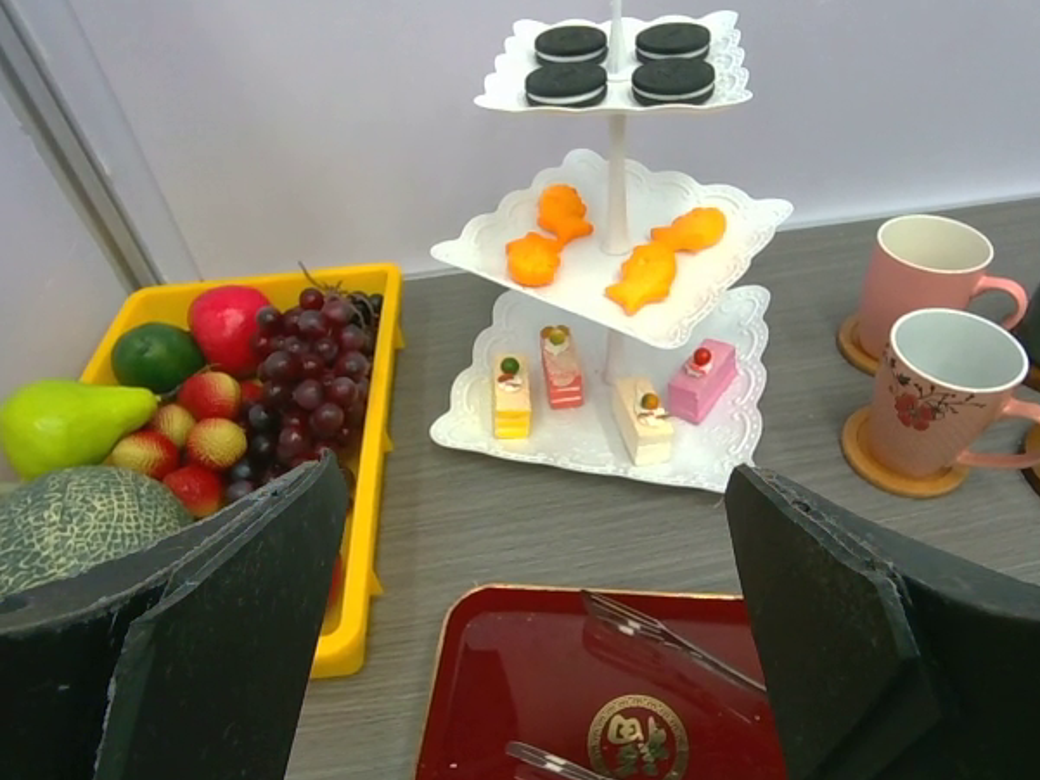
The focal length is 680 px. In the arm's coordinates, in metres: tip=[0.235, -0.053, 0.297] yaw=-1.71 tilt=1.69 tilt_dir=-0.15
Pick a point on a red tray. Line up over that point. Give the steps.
Red tray: pixel (532, 673)
Where the gripper would land: below the picture
Gap right in the picture ~ -0.025 m
Gap up in the picture ~ 0.086 m
Picture right, in the arm's axes = (cos(yaw), sin(yaw)) = (cos(-1.71), sin(-1.71)) = (-0.139, -0.990)
Picture up, in the arm's axes = (-sin(yaw), cos(yaw)) = (0.990, -0.139)
Move = gap right * picture right + gap up * picture up = -0.025 * (-0.139, -0.990) + 0.086 * (0.990, -0.139) = (0.089, 0.013) m
Goal = tip + move = (0.235, -0.053) + (0.089, 0.013) = (0.324, -0.040) m
Distance to move = sqrt(0.089**2 + 0.013**2) = 0.090 m
Lined up before the move (within 0.02 m)? 0.090 >= 0.02, so no
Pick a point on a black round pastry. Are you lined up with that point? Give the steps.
Black round pastry: pixel (660, 82)
Where the gripper would land: below the picture
Gap right in the picture ~ 0.062 m
Gap up in the picture ~ 0.286 m
Picture right, in the arm's axes = (cos(yaw), sin(yaw)) = (cos(-1.71), sin(-1.71)) = (-0.139, -0.990)
Picture up, in the arm's axes = (-sin(yaw), cos(yaw)) = (0.990, -0.139)
Move = gap right * picture right + gap up * picture up = 0.062 * (-0.139, -0.990) + 0.286 * (0.990, -0.139) = (0.275, -0.101) m
Goal = tip + move = (0.235, -0.053) + (0.275, -0.101) = (0.510, -0.154) m
Distance to move = sqrt(0.275**2 + (-0.101)**2) = 0.293 m
Lined up (within 0.02 m)? 0.293 >= 0.02, so no
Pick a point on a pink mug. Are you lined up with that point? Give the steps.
Pink mug: pixel (924, 379)
Where the gripper would land: below the picture
Gap right in the picture ~ 0.224 m
Gap up in the picture ~ 0.212 m
Picture right, in the arm's axes = (cos(yaw), sin(yaw)) = (cos(-1.71), sin(-1.71)) = (-0.139, -0.990)
Picture up, in the arm's axes = (-sin(yaw), cos(yaw)) = (0.990, -0.139)
Move = gap right * picture right + gap up * picture up = 0.224 * (-0.139, -0.990) + 0.212 * (0.990, -0.139) = (0.179, -0.251) m
Goal = tip + move = (0.235, -0.053) + (0.179, -0.251) = (0.414, -0.304) m
Distance to move = sqrt(0.179**2 + (-0.251)**2) = 0.308 m
Lined up (within 0.02 m)? 0.308 >= 0.02, so no
